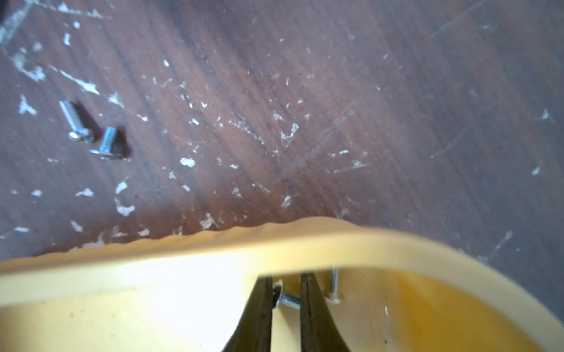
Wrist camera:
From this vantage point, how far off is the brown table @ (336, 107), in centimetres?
around 10 centimetres

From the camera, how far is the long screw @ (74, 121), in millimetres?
around 101 millimetres

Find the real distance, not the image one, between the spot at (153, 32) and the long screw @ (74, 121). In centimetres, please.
around 6 centimetres

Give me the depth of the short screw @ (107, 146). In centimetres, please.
around 10 centimetres

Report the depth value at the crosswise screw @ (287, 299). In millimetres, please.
around 97 millimetres

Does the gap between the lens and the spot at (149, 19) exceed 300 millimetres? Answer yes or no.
no

